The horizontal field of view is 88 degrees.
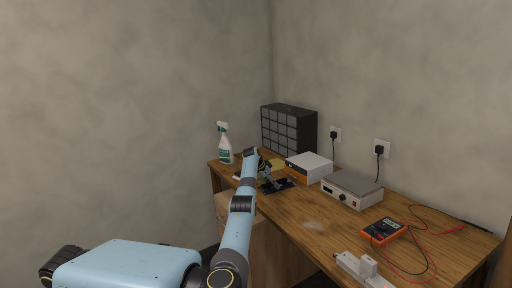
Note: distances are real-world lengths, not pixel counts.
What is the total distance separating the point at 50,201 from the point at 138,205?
0.44m

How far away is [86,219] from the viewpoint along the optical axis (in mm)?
1521

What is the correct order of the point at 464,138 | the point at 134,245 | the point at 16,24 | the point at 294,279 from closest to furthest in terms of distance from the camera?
the point at 134,245 < the point at 464,138 < the point at 16,24 < the point at 294,279

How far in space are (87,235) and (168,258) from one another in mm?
1175

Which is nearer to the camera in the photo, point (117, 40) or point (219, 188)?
point (117, 40)

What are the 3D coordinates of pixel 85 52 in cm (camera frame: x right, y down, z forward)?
(-84.2, -45.2, 131.3)

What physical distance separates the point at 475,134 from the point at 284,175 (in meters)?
0.85

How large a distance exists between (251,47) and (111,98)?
90.9 cm

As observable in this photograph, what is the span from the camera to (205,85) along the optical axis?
5.480 feet

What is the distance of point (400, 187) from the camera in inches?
48.76

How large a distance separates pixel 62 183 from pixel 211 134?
2.831ft

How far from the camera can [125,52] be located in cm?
140.0

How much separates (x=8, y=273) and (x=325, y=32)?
209.9 centimetres

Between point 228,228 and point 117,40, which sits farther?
point 117,40

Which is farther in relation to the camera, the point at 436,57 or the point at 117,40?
the point at 117,40

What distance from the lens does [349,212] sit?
3.708 feet

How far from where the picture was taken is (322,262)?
88.3cm

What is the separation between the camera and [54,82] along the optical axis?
1.28 m

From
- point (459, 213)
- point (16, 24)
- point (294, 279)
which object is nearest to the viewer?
point (459, 213)

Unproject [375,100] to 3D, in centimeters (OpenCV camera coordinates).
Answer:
(56.1, -20.4, 124.7)

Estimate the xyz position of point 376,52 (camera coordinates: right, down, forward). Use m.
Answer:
(0.539, -0.409, 1.188)

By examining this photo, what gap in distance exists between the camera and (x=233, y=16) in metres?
1.65

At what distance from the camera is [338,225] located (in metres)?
1.05
